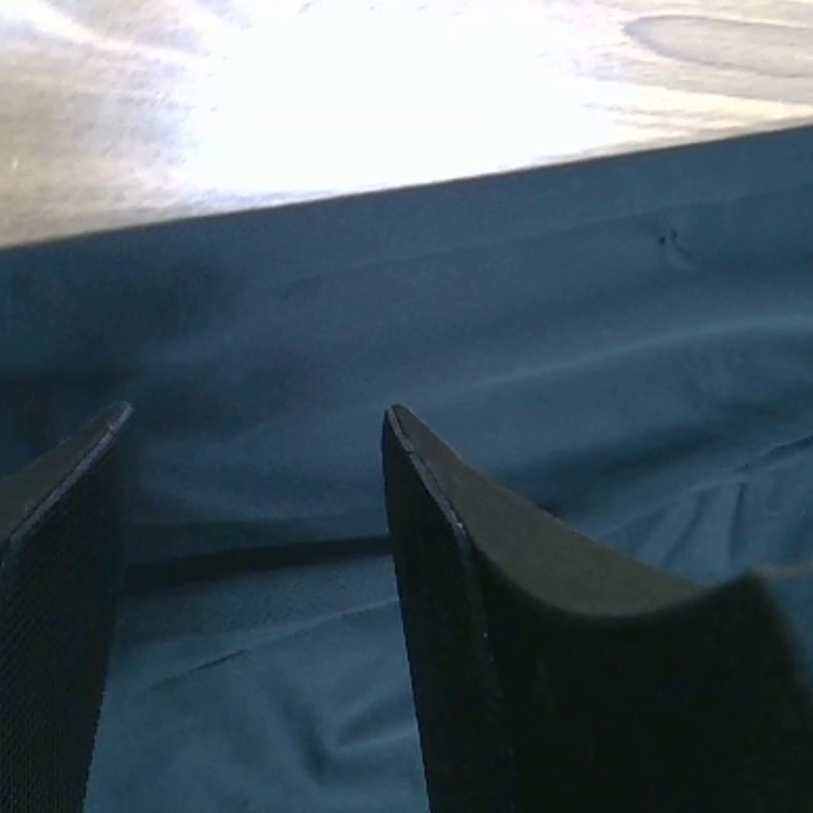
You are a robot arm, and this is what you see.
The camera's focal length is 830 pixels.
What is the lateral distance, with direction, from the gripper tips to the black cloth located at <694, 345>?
13.1 cm right
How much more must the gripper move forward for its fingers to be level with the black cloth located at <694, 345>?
Roughly 7.5 cm
